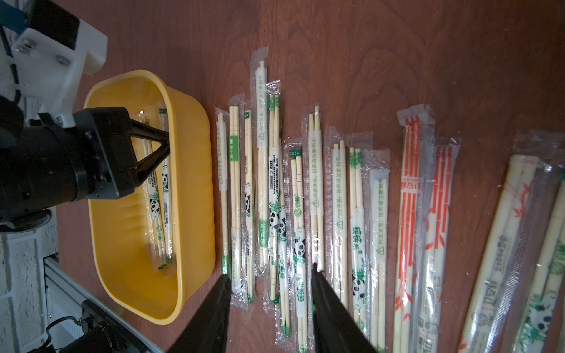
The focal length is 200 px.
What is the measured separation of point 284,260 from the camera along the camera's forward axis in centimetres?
20.4

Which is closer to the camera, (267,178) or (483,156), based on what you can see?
(483,156)

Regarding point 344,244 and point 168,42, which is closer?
point 344,244

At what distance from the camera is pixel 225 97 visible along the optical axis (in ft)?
0.723

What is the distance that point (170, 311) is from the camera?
210mm

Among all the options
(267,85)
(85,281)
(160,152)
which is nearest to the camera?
(267,85)

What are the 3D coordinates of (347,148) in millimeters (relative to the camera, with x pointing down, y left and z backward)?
(-21, -62, -171)

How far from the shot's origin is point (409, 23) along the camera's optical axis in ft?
0.483

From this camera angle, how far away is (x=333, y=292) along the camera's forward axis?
0.264 ft

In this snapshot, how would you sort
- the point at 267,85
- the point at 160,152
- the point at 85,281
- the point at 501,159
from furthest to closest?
the point at 85,281 > the point at 160,152 > the point at 267,85 > the point at 501,159

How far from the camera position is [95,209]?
255mm

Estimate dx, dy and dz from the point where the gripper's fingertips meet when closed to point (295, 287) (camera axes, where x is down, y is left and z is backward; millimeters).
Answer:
(58, -20, -109)

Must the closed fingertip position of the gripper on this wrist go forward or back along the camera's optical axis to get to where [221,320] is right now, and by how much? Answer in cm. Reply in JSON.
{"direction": "back", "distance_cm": 2.9}

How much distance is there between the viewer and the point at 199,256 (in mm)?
214

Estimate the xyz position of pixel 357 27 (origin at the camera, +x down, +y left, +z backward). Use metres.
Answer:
(-0.112, -0.068, -0.162)

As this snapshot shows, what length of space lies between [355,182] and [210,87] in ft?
0.602

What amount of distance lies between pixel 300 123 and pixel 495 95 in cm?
13.4

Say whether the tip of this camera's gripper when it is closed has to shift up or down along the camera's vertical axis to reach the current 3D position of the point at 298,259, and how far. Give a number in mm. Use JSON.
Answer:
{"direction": "down", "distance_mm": 27}

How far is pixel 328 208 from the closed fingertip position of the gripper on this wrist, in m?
0.101

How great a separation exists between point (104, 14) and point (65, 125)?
0.256 metres

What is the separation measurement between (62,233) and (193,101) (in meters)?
0.502

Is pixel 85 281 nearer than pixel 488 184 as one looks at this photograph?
No

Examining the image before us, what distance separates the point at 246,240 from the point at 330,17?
0.217 meters

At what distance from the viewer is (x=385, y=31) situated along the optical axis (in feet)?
0.504

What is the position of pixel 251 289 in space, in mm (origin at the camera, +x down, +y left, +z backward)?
(121, 26, -224)

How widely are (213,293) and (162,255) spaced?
10.33 inches

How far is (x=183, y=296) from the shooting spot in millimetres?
193
